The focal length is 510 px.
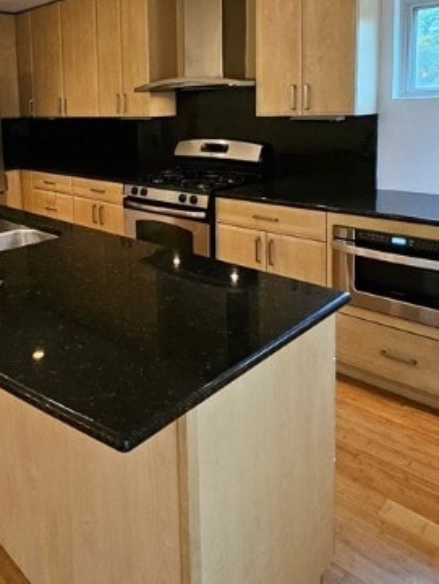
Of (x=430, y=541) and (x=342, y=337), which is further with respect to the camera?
(x=342, y=337)

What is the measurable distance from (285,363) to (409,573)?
100 cm

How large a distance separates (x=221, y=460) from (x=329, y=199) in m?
1.97

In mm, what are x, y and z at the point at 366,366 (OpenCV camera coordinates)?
(703, 319, 2887)

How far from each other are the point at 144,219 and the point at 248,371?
249 centimetres

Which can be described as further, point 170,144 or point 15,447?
point 170,144

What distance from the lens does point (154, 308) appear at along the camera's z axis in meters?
1.41

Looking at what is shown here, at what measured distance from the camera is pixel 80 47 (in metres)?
3.84

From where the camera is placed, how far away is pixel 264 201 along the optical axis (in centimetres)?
292

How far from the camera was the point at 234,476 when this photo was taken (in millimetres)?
1225

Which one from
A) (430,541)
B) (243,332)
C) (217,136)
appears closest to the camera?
(243,332)

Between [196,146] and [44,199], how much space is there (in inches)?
62.4

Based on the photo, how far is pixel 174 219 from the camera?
3322 mm

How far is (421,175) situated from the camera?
2980mm

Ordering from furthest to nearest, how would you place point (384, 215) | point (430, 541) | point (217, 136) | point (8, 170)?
point (8, 170)
point (217, 136)
point (384, 215)
point (430, 541)

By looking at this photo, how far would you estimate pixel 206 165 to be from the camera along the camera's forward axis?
385 centimetres

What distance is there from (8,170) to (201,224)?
235 centimetres

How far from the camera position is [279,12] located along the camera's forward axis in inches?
109

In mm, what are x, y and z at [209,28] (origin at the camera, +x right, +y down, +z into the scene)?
(-49, -1781, 3156)

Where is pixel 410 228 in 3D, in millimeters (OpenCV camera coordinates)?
(853, -328, 2523)

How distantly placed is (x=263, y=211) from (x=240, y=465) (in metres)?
1.92

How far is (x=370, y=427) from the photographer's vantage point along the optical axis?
2650 millimetres

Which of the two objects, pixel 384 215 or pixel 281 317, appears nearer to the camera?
pixel 281 317
